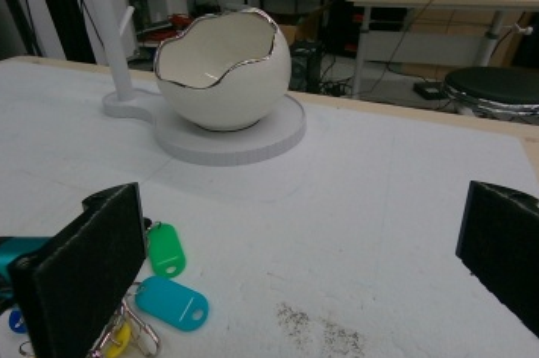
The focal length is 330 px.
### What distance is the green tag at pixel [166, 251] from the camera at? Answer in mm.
219

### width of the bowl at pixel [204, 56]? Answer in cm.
11.9

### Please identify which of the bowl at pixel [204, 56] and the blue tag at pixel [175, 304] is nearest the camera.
blue tag

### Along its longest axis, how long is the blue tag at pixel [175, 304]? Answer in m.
0.045

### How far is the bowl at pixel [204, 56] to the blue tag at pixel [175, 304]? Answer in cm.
27.5

